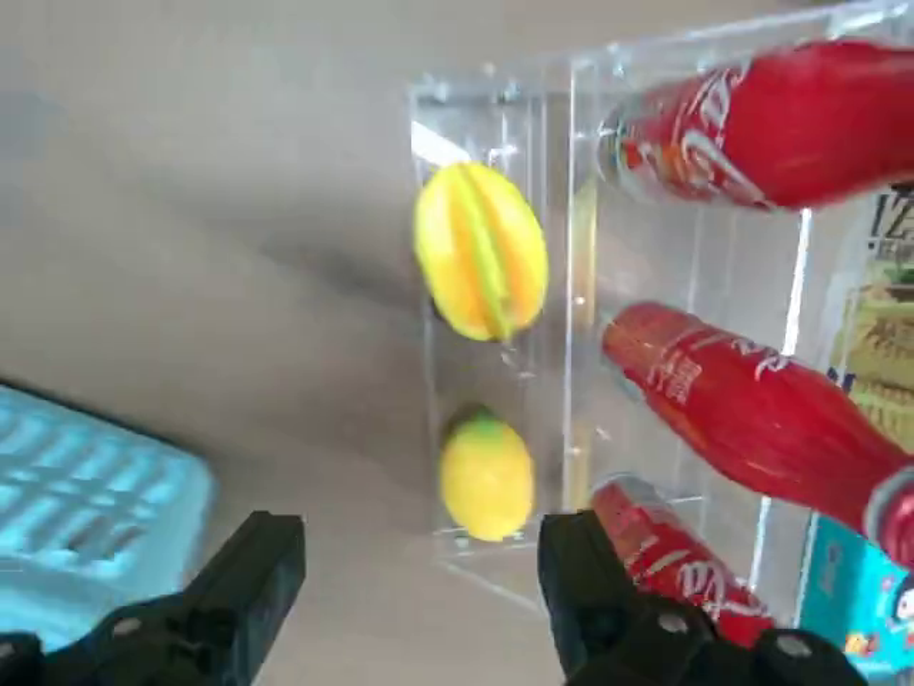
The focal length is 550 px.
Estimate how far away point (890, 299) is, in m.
0.200
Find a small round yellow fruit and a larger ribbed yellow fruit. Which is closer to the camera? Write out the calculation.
Small round yellow fruit: pixel (487, 478), depth ≈ 33.2 cm
Larger ribbed yellow fruit: pixel (481, 267), depth ≈ 29.2 cm
Depths: 29.2 < 33.2
Closer to the camera: larger ribbed yellow fruit
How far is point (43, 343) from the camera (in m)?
0.329
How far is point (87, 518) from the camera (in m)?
0.249
